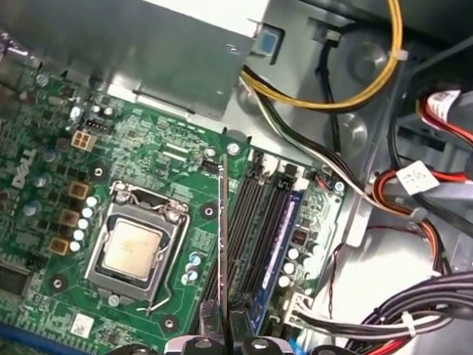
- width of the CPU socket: 4.9 cm
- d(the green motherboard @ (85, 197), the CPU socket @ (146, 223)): 4.3 cm
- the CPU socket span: 7.2 cm
